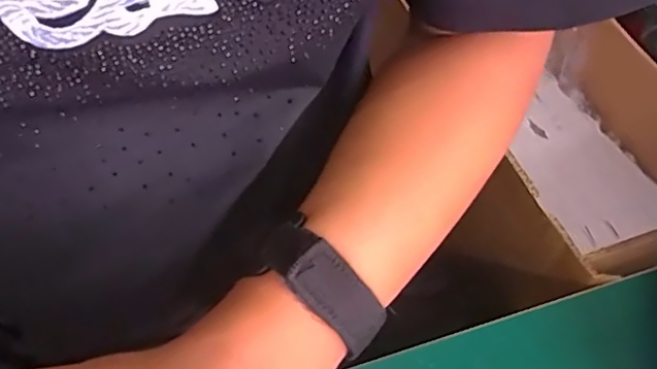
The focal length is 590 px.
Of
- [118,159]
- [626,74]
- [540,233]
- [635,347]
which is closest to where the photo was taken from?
[118,159]

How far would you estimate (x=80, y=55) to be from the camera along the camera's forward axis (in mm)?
198

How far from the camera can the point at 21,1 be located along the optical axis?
0.576ft

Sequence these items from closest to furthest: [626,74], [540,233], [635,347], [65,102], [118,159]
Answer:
[65,102] → [118,159] → [635,347] → [540,233] → [626,74]

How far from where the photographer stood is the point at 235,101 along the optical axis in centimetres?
26.4

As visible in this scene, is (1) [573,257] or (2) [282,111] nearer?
(2) [282,111]

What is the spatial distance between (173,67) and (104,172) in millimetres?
80

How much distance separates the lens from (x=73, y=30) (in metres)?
0.19

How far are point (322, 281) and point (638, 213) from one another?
0.59 meters

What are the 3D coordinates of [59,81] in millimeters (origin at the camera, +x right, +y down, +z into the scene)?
(-91, -34, 212)

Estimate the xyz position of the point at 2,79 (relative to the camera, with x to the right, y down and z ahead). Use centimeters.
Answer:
(-10.6, -3.3, 20.5)

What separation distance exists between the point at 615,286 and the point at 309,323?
0.709 feet

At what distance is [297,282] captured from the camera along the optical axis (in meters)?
0.22

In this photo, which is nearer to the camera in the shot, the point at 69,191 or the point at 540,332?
the point at 69,191

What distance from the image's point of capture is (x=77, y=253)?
296mm

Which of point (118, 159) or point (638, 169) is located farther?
point (638, 169)

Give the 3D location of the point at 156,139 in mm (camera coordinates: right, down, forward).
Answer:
(-75, -19, 268)

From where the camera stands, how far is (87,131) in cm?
25.7

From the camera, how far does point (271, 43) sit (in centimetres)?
22.4

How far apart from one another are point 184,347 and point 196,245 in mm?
88

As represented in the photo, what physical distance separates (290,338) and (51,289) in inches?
5.87

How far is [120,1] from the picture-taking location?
0.18 metres

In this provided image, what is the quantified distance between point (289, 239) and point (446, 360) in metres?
0.13
